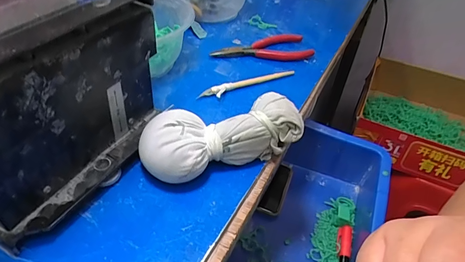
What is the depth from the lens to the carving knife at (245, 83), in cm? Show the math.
Edges: (197, 98), (279, 72)
Real span parallel to the image plane ≈ 9.5 cm
Span in the image = √((279 - 197)² + (98 - 72)²) = 86 px
Focal length ≈ 350 px
Distance from the camera = focal length × real span / span in the image = 350 × 9.5 / 86 = 38.7 cm
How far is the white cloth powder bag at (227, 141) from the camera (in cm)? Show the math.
Edges: (139, 156), (300, 113)
Real span parallel to the image plane ≈ 14.2 cm
Span in the image = √((300 - 139)² + (156 - 113)²) = 167 px
Distance from the camera = focal length × real span / span in the image = 350 × 14.2 / 167 = 29.8 cm
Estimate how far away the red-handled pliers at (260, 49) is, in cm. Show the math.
Edges: (210, 53), (314, 53)
Real span parallel to the image plane ≈ 13.1 cm
Span in the image = 314 - 210 = 104 px
Distance from the camera = focal length × real span / span in the image = 350 × 13.1 / 104 = 44.1 cm
